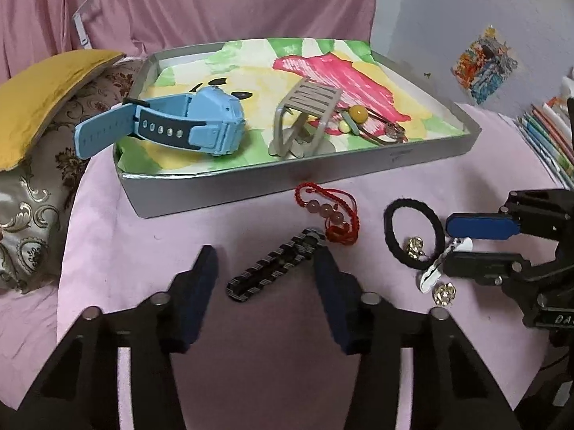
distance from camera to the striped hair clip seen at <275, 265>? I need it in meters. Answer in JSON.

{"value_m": 0.121}

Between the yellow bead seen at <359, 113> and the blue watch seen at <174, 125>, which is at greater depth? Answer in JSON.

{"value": "yellow bead"}

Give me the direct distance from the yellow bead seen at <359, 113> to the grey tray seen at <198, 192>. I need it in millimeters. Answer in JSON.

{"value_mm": 148}

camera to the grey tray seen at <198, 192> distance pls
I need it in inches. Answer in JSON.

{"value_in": 5.1}

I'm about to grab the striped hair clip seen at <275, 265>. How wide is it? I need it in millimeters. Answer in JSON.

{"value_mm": 14}

